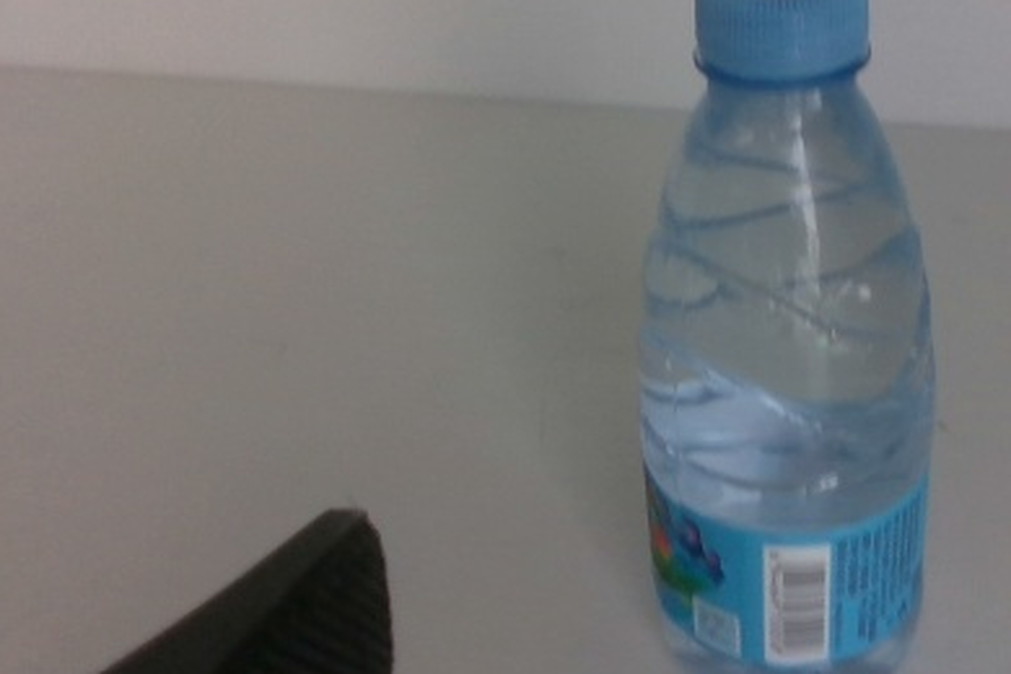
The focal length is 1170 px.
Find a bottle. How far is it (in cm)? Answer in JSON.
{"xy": [789, 364], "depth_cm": 23.3}
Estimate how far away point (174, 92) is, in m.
0.640
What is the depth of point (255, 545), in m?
0.332
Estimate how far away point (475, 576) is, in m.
0.318
